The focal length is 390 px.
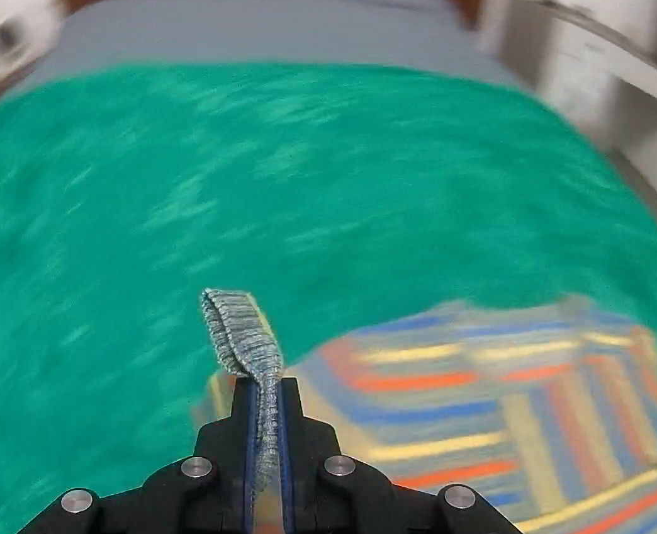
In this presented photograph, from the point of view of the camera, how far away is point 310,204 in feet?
1.404

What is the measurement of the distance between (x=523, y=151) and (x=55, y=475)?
29.33 inches

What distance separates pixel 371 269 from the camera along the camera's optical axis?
36.9 cm

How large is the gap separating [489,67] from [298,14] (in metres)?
0.589

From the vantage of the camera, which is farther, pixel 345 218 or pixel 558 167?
pixel 558 167

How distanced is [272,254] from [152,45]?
0.901 m

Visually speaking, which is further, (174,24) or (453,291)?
(174,24)

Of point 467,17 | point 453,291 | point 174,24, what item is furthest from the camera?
point 467,17

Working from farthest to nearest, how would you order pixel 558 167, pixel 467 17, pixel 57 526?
1. pixel 467 17
2. pixel 558 167
3. pixel 57 526

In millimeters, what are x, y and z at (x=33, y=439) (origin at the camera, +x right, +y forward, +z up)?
(-219, 212, -131)

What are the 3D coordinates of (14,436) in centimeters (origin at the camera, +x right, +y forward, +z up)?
(-23.8, 20.8, -13.2)

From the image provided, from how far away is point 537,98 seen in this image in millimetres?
837

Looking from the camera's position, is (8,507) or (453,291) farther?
(453,291)

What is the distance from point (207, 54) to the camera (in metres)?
0.858

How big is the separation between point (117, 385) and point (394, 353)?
0.221 meters

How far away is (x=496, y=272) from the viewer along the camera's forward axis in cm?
38.5

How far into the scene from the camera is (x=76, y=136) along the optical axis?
0.520m

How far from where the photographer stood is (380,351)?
30.7cm

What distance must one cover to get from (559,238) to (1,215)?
2.380ft

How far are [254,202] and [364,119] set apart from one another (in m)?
0.279

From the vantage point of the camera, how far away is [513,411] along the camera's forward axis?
0.277m

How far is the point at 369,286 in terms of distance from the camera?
35.5 centimetres

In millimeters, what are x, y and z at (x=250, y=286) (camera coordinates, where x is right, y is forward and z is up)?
(-69, 340, -17)
